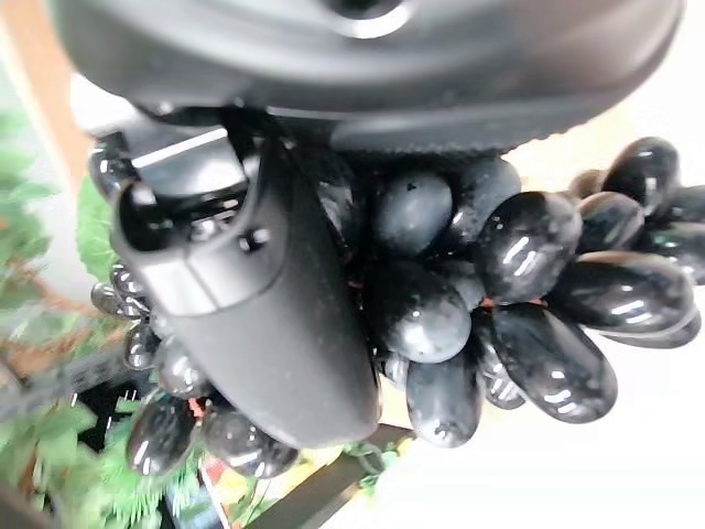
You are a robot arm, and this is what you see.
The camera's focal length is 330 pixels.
Can you tell how far the spot at pixel (314, 138) is from the camera? roughly 67 mm
what is distance of the spot at pixel (541, 135) to the camera roughly 65 mm
Checking: how far is the spot at pixel (466, 439) from my camera right now? roughly 88 mm
